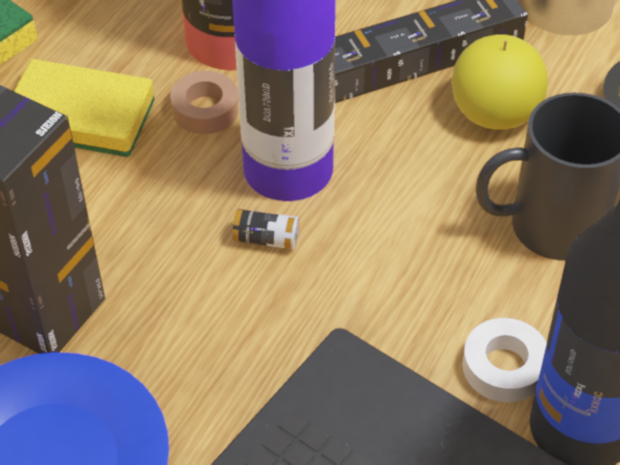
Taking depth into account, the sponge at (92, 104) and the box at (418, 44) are 0.286 meters apart.
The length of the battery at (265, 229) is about 0.052 meters.
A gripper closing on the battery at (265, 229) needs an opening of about 0.025 meters.
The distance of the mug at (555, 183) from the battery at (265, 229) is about 0.228 meters.
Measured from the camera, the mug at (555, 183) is 1.019 meters away.
